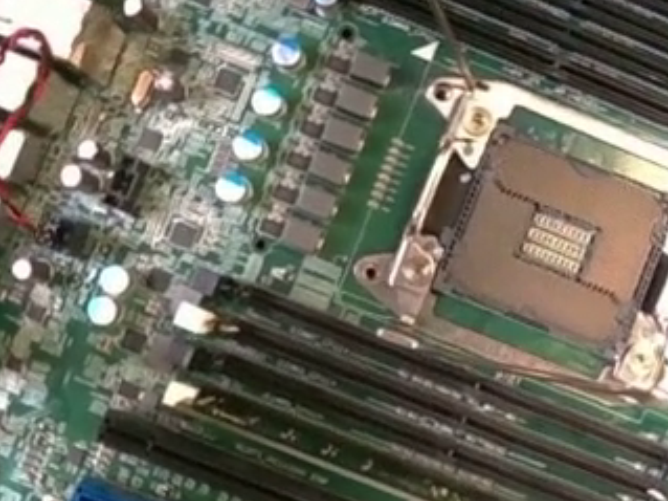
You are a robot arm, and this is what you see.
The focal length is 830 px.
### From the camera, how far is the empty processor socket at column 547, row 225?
About 236 mm.

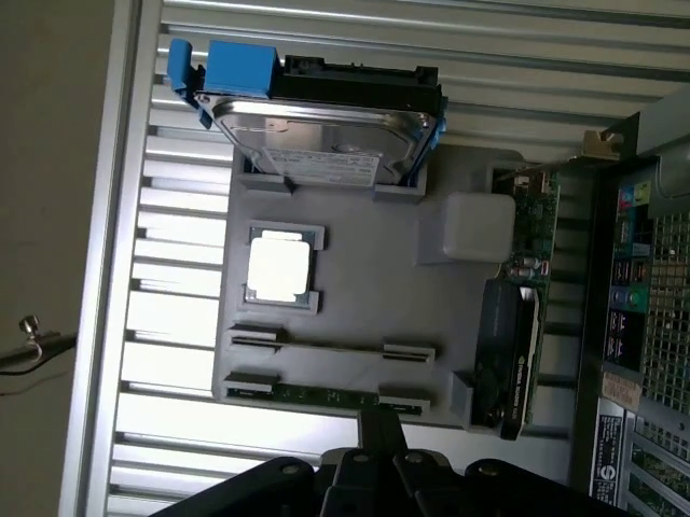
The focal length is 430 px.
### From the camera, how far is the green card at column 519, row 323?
About 240 mm.

